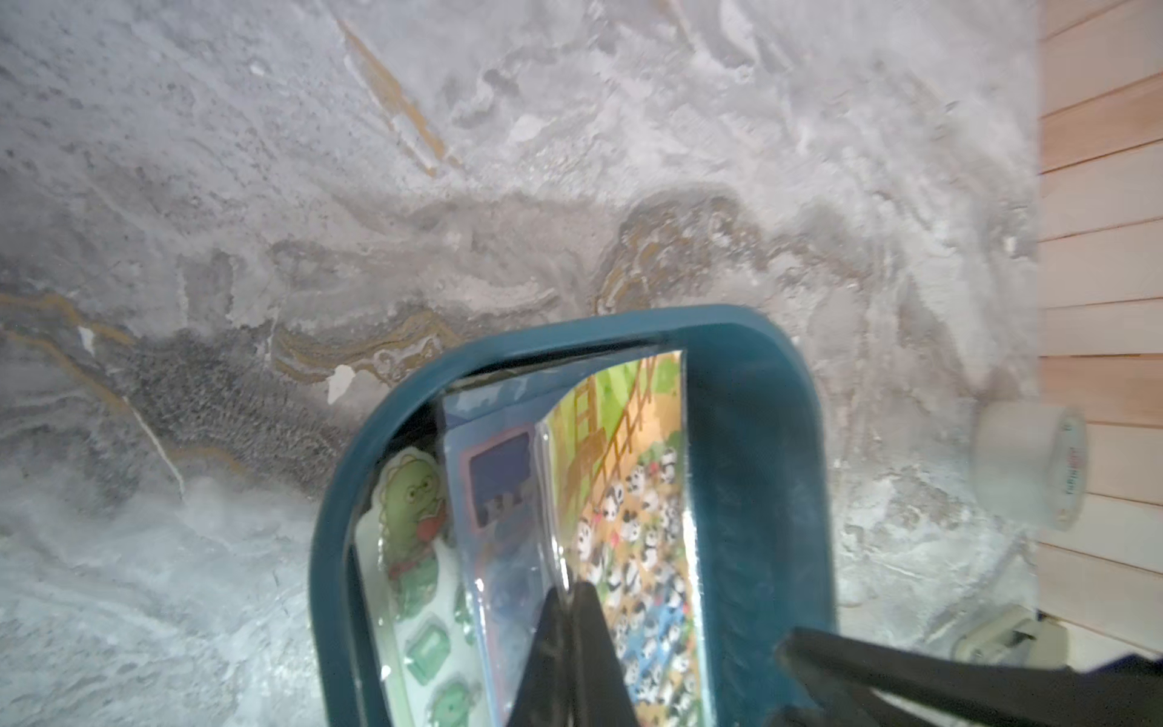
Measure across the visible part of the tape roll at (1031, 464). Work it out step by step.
Actual span: about 9.6 cm
Edge pixels: (1024, 524), (1035, 401)
Span in the image = sqrt((1035 - 1024)^2 + (524 - 401)^2) = 123 px
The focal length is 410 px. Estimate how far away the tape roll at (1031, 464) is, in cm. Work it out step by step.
Depth = focal length * actual span / span in the image = 410 * 9.6 / 123 = 32.0 cm
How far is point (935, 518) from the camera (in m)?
0.32
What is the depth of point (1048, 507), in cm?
32.1
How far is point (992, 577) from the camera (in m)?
0.37
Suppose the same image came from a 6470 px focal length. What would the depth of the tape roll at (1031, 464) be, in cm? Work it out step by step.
Depth = focal length * actual span / span in the image = 6470 * 9.6 / 123 = 505.0 cm
